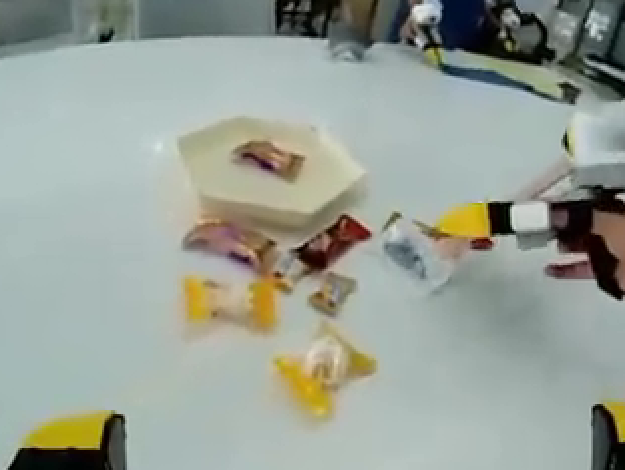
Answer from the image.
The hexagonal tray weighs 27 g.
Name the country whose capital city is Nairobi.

Kenya

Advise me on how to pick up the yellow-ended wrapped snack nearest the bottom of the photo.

Grip it gently around its middle so that the contents aren't crushed and the wrapper doesn't tear.

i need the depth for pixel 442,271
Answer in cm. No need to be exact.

~39 cm.

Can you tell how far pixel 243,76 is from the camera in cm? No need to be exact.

~77 cm.

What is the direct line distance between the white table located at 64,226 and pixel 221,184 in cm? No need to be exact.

~18 cm.

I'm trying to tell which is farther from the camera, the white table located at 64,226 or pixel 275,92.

Pixel 275,92.

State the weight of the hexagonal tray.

27 g

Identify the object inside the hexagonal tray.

It is a small snack in a shiny brown and purple wrapper.

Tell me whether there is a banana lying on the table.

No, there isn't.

